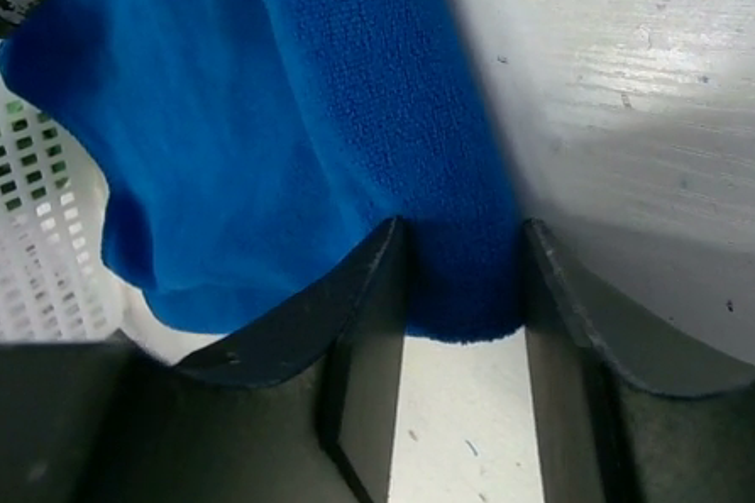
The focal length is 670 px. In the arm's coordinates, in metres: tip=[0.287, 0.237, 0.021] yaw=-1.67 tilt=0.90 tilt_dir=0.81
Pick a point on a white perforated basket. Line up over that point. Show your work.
White perforated basket: pixel (7, 187)
Where the gripper would land: (464, 234)
Offset right in the picture ~ -0.309 m
Offset up in the picture ~ -0.074 m, after correcting for the viewing angle (in raw pixels, the point is above the landing spot)
Picture right, in the arm's axes = (cos(yaw), sin(yaw)) = (cos(-1.67), sin(-1.67)) = (-0.099, -0.995)
Picture up, in the arm's axes = (-sin(yaw), cos(yaw)) = (0.995, -0.099)
Move = offset right * picture right + offset up * picture up = -0.309 * (-0.099, -0.995) + (-0.074) * (0.995, -0.099) = (-0.043, 0.315) m
New position = tip + move = (0.287, 0.237) + (-0.043, 0.315) = (0.244, 0.552) m
Length of the move = sqrt((-0.043)**2 + 0.315**2) = 0.318 m
Lined up to begin with (within 0.02 m)? 0.318 >= 0.02, so no
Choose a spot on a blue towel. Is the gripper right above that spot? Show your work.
Blue towel: pixel (251, 58)
Where the gripper would land: (464, 234)
Offset right in the picture ~ -0.082 m
Offset up in the picture ~ 0.027 m
Picture right, in the arm's axes = (cos(yaw), sin(yaw)) = (cos(-1.67), sin(-1.67)) = (-0.099, -0.995)
Picture up, in the arm's axes = (-sin(yaw), cos(yaw)) = (0.995, -0.099)
Move = offset right * picture right + offset up * picture up = -0.082 * (-0.099, -0.995) + 0.027 * (0.995, -0.099) = (0.035, 0.079) m
New position = tip + move = (0.287, 0.237) + (0.035, 0.079) = (0.322, 0.316) m
Length of the move = sqrt(0.035**2 + 0.079**2) = 0.086 m
Lined up (within 0.02 m)? 0.086 >= 0.02, so no
